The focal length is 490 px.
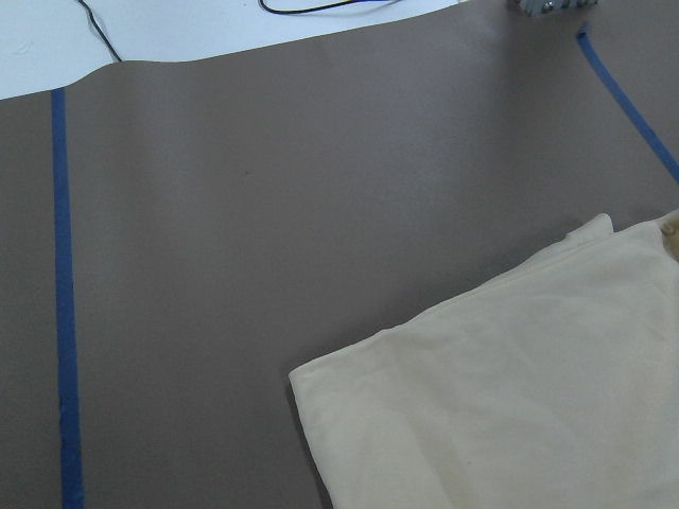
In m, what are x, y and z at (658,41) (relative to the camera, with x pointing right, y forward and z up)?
(0.254, 0.391, 0.172)

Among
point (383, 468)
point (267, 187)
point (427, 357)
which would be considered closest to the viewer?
point (383, 468)

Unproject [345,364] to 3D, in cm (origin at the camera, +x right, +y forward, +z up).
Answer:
(0.3, 26.9, -5.8)

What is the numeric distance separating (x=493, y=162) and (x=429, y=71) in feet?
0.308

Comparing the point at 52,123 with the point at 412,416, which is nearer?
the point at 412,416

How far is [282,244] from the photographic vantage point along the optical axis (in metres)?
0.304

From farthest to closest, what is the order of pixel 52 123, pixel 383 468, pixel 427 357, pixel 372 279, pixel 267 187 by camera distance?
pixel 52 123 → pixel 267 187 → pixel 372 279 → pixel 427 357 → pixel 383 468

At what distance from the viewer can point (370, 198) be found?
0.320 m

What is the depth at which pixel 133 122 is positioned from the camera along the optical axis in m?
0.349

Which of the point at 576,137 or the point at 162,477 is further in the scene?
the point at 576,137

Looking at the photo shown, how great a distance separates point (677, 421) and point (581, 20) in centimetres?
31.6

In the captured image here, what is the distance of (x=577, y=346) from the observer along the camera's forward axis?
274mm

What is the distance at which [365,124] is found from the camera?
35.0 centimetres

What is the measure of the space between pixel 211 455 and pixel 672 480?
22.9cm

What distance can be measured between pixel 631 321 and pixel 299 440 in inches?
7.77

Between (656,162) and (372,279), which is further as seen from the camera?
(656,162)

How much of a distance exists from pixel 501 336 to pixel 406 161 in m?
0.132

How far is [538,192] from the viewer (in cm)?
32.3

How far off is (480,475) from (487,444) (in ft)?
0.050

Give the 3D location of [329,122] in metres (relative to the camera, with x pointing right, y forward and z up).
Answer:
(-0.008, 0.350, 0.096)

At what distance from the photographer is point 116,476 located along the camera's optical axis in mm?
243

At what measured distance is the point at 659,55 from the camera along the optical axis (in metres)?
0.384

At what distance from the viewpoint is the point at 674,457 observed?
0.811 feet
